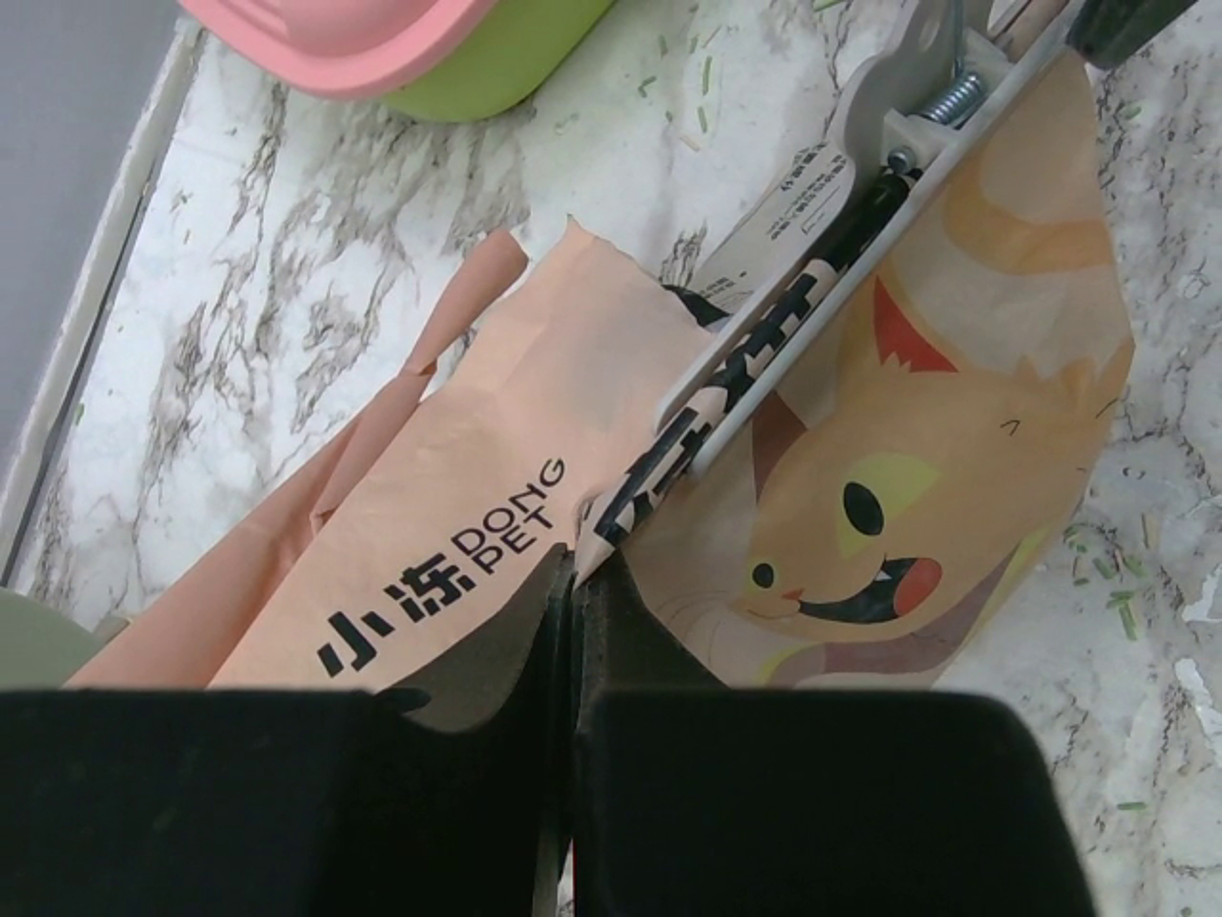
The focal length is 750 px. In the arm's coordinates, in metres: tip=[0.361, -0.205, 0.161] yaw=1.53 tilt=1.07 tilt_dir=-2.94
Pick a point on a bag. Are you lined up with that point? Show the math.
Bag: at (955, 440)
Spot straight below the gripper: (751, 568)
Offset right in the image ≈ 0.070 m
Offset up in the image ≈ 0.024 m
Image right, in the arm's axes = (cos(yaw), sin(yaw)) = (cos(1.53), sin(1.53)) = (0.041, 0.999)
Image up, in the arm's axes = (-sin(yaw), cos(yaw)) = (-0.999, 0.041)
Move = offset right × image right + offset up × image up = 0.070 × (0.041, 0.999) + 0.024 × (-0.999, 0.041) = (-0.021, 0.071) m
Goal = tip + move = (0.361, -0.205) + (-0.021, 0.071) = (0.340, -0.134) m
Length of the move = √((-0.021)² + 0.071²) = 0.074 m
Lined up (within 0.02 m)? 0.074 ≥ 0.02, so no
